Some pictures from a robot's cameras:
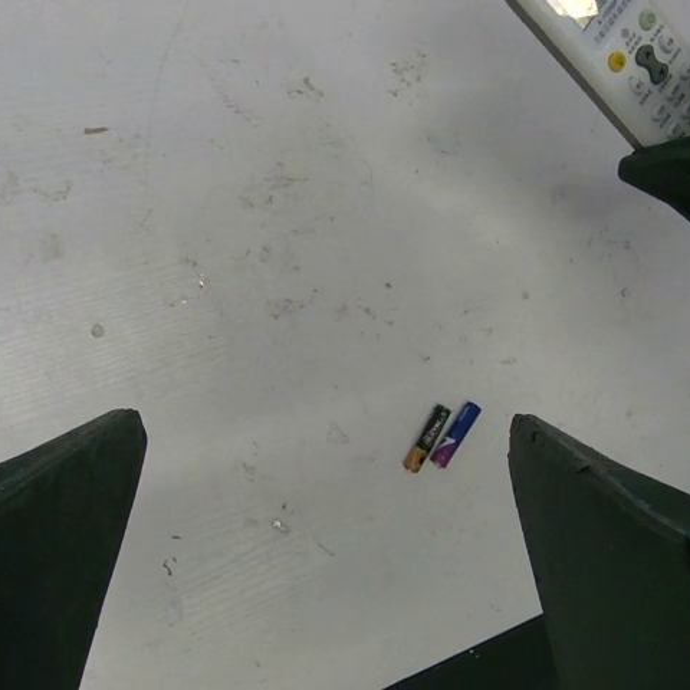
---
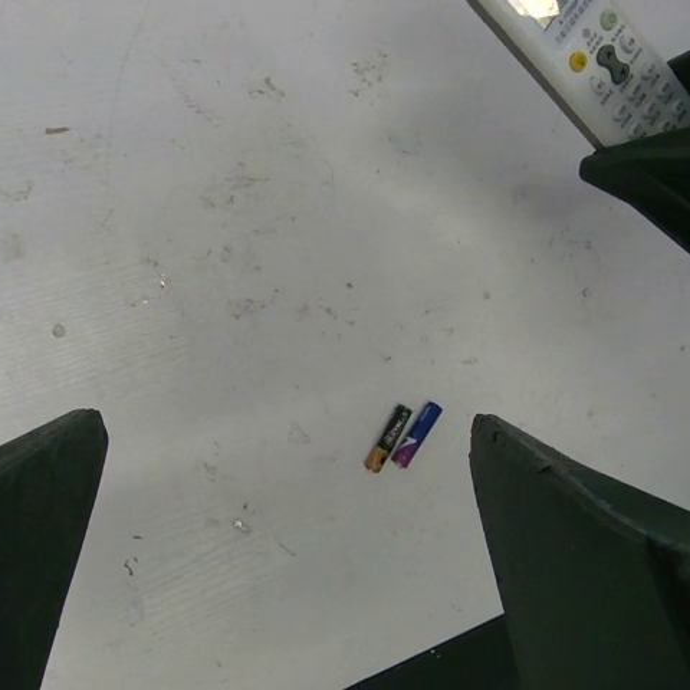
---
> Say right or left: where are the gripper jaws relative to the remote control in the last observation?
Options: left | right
left
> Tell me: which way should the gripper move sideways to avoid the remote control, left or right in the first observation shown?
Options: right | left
left
